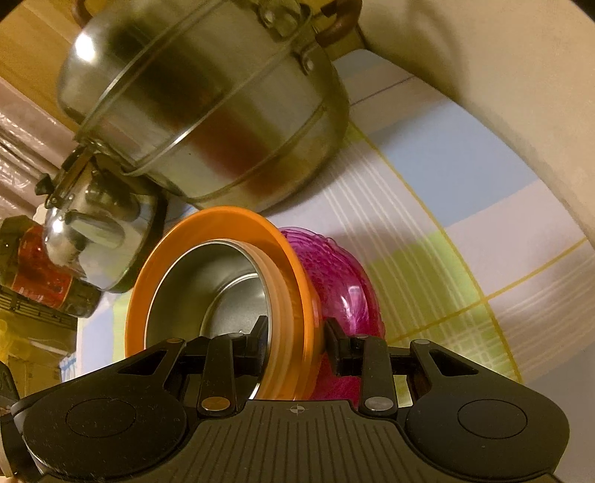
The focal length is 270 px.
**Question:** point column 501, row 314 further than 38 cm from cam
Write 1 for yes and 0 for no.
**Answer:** 0

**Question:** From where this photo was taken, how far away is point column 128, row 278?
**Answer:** About 40.9 cm.

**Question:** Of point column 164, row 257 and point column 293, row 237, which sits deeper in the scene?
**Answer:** Probably point column 293, row 237.

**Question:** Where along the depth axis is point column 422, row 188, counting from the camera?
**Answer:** Estimated at 23.5 cm.

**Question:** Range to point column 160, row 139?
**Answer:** Depth: 20.4 cm.

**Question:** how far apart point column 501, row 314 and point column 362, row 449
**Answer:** Around 18.4 cm, point to point.

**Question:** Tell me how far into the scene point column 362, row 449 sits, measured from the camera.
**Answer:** 4.3 cm.

